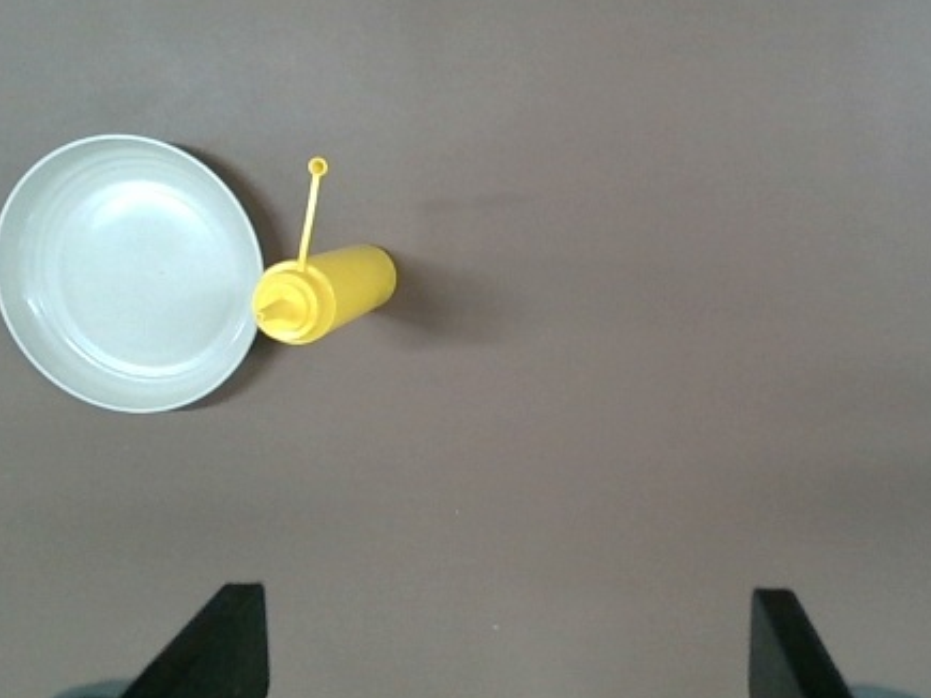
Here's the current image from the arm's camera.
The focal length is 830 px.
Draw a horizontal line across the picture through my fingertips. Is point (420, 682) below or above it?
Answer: below
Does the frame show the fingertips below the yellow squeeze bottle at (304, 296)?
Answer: yes
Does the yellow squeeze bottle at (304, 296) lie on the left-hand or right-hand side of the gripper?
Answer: left
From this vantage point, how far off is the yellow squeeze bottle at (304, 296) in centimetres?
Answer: approx. 45.8 cm
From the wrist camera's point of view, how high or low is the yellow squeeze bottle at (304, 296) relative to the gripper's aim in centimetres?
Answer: up 3.0 cm
